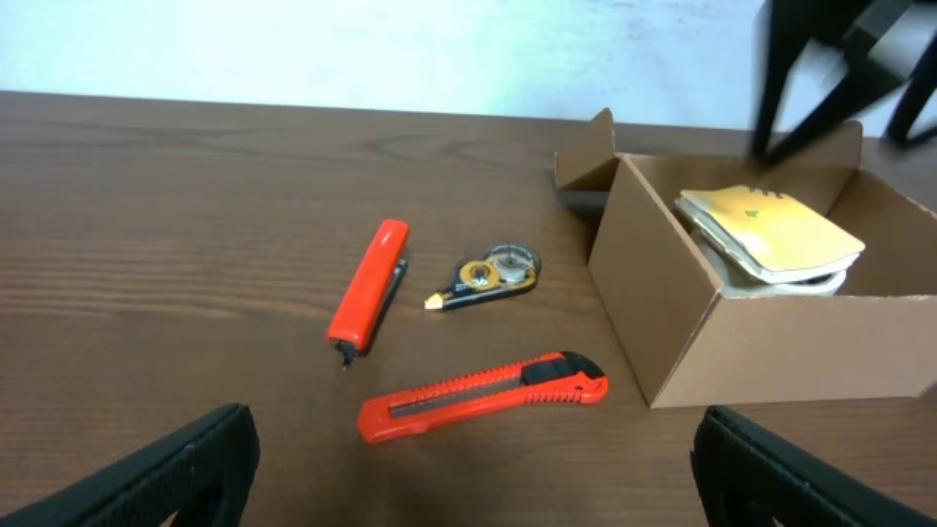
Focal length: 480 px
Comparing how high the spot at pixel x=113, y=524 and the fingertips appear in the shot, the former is lower.
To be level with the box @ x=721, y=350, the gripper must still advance 14cm.
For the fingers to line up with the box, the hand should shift 13cm right.
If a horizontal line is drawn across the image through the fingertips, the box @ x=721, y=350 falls above it.
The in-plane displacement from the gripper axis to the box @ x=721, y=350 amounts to 13cm right and 8cm down.
